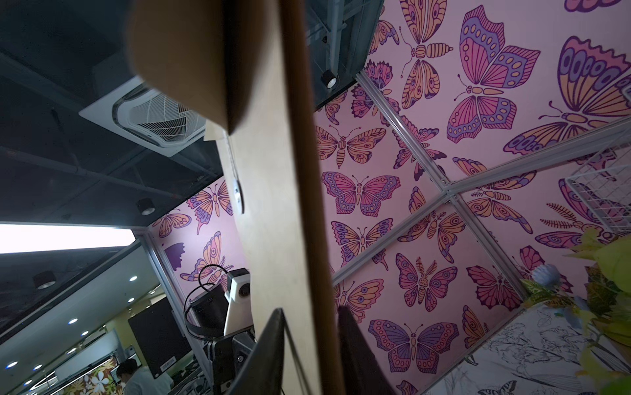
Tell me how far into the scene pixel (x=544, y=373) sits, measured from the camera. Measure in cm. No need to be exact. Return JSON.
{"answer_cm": 51}
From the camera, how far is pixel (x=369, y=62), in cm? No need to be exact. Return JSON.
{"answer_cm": 83}
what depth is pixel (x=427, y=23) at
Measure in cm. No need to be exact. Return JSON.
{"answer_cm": 55}
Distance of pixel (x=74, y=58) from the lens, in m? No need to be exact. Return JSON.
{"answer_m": 1.57}
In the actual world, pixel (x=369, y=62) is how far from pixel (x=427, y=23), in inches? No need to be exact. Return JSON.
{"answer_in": 11}
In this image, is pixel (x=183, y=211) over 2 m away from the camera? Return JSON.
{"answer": false}
